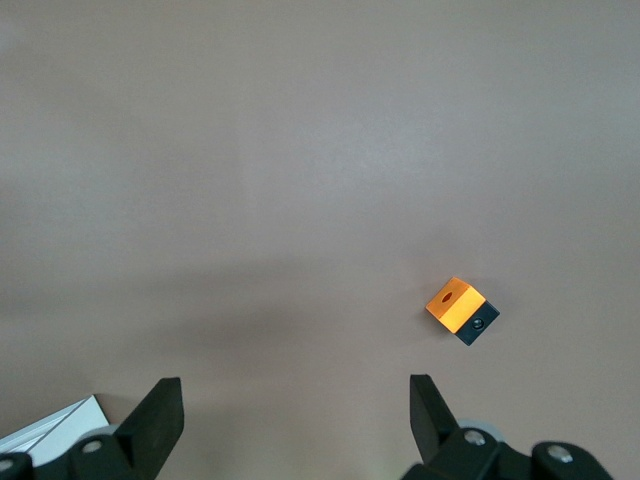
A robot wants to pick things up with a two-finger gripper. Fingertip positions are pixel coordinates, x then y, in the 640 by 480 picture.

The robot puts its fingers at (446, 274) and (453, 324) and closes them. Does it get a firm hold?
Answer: No

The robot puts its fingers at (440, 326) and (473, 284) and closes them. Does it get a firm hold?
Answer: Yes

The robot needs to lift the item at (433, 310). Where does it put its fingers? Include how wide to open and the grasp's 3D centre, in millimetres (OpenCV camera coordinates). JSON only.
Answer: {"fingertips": [[441, 329], [484, 293]], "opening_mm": 87, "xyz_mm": [222, 111, 612]}

